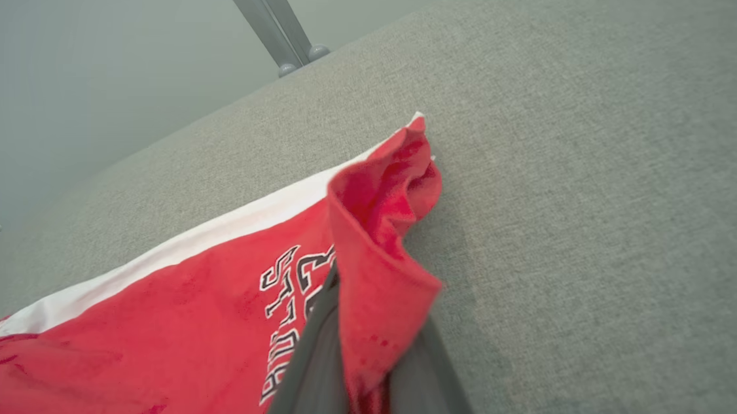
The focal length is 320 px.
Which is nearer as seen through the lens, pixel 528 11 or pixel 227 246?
pixel 227 246

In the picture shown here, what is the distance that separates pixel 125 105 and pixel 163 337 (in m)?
0.619

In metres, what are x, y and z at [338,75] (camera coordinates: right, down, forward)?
(-0.026, -0.114, 0.280)

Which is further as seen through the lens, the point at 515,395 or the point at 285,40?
the point at 285,40

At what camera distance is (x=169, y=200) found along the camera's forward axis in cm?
26.0

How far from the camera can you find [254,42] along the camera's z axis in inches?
21.86

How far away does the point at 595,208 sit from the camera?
0.477 feet

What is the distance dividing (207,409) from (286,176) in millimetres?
140

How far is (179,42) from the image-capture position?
1.734 feet

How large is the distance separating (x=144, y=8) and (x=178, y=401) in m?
0.585

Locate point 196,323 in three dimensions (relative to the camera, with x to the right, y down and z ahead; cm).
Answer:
(-8.9, 6.0, 16.1)

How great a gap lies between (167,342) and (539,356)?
0.575 ft

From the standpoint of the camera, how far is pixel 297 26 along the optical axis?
0.556m

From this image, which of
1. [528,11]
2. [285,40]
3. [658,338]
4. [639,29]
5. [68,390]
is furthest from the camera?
[285,40]

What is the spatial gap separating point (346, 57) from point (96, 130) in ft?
2.028

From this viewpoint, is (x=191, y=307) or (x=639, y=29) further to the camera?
(x=639, y=29)

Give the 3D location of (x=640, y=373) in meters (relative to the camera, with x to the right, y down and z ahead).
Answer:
(0.097, 0.059, 0.113)

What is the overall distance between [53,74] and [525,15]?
28.66 inches

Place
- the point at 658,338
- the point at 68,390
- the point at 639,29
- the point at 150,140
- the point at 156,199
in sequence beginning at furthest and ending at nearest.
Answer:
the point at 150,140, the point at 156,199, the point at 639,29, the point at 68,390, the point at 658,338

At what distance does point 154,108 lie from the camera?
0.611 m

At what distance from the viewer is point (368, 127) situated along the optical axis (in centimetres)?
22.2

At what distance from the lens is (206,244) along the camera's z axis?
190mm

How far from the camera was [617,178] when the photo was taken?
149mm
